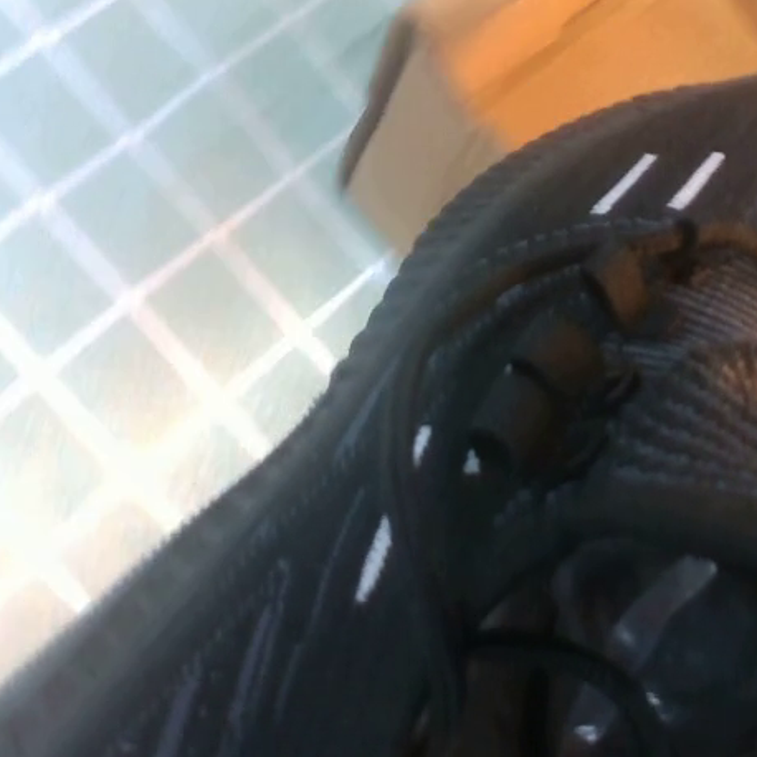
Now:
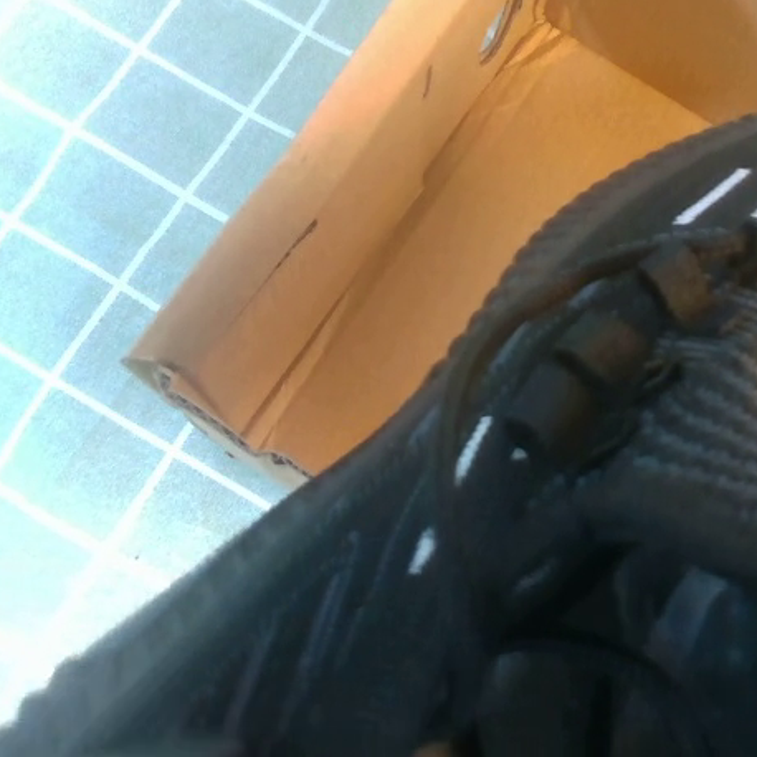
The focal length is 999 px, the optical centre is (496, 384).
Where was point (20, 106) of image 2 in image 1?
out of view
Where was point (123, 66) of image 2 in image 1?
out of view
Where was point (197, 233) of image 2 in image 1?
[344, 17]
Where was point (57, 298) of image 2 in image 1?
[212, 26]
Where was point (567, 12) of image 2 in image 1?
out of view
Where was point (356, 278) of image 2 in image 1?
[476, 94]
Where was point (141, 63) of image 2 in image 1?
out of view
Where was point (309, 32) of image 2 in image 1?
out of view
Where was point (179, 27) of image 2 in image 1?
out of view
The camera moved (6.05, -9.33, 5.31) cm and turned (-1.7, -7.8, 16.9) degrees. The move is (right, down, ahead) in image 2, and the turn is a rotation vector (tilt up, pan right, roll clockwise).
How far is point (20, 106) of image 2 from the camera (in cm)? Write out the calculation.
Same point in image 1: out of view, so can't triangulate
Estimated depth ≈ 37.6 cm
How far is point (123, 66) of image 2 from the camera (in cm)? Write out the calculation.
Same point in image 1: out of view, so can't triangulate
Estimated depth ≈ 38.3 cm
